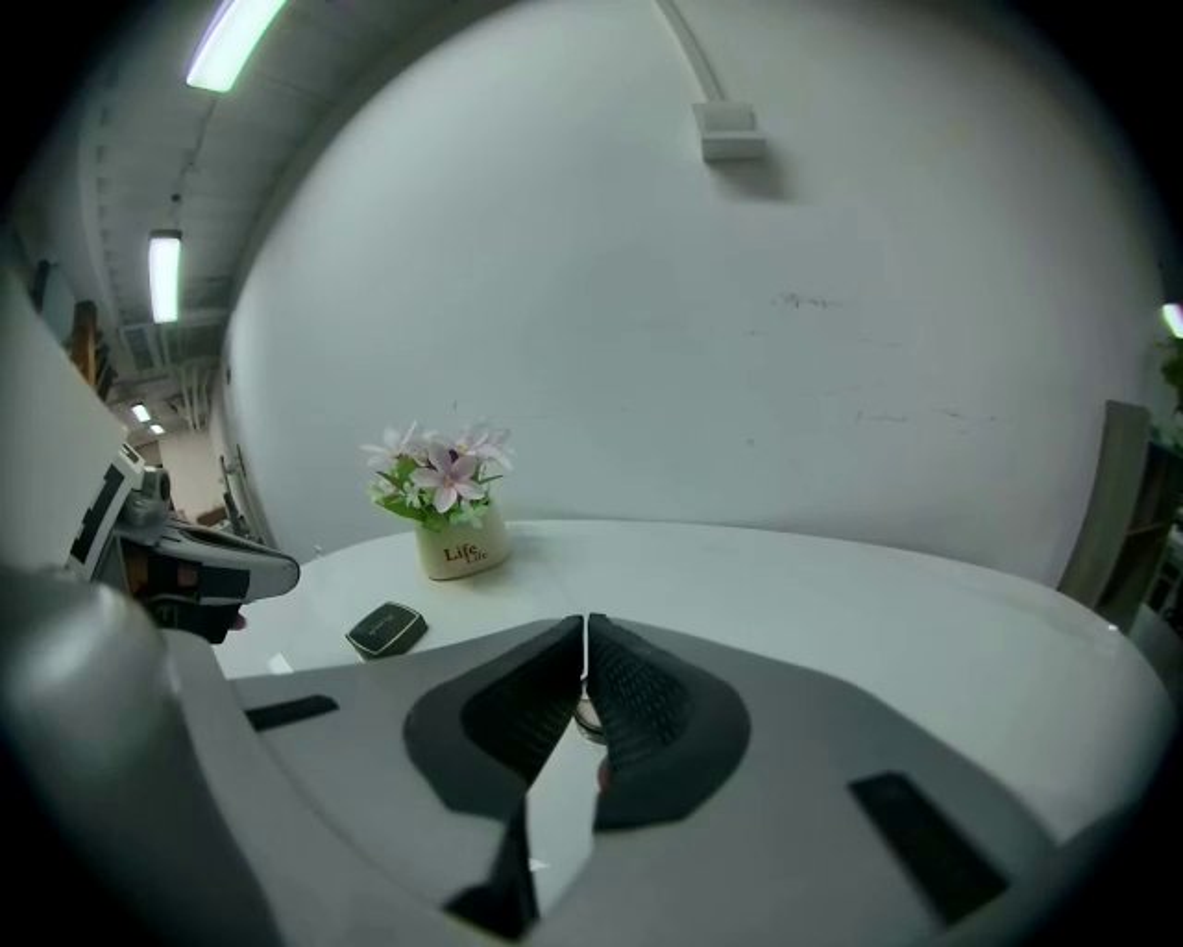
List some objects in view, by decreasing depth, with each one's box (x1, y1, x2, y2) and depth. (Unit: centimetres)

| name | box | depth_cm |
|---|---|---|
| flower pot | [416, 503, 508, 581] | 31.3 |
| pink artificial flower | [447, 422, 514, 470] | 29.1 |
| pink artificial flower | [410, 444, 484, 512] | 26.3 |
| pink artificial flower | [360, 422, 425, 468] | 26.2 |

